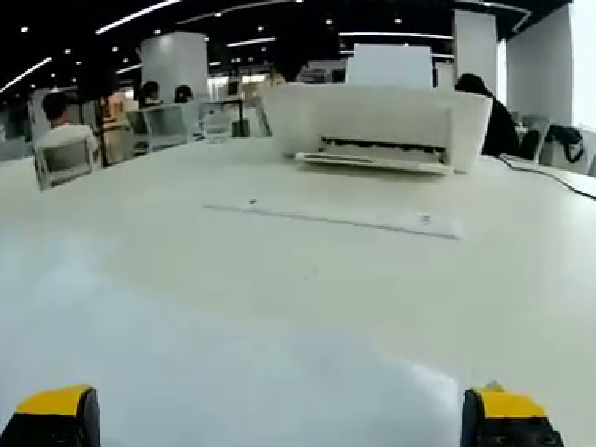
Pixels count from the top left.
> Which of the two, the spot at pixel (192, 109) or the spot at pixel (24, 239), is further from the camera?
The spot at pixel (192, 109)
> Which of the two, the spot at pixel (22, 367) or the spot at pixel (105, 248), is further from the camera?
The spot at pixel (105, 248)
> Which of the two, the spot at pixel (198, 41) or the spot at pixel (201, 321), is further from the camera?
The spot at pixel (198, 41)
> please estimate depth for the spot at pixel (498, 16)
About 151.3 inches
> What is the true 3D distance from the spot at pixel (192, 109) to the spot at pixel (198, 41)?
About 155.8 inches
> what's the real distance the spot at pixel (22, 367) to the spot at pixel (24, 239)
About 10.4 inches
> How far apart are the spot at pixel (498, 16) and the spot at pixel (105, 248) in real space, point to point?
About 235.2 inches
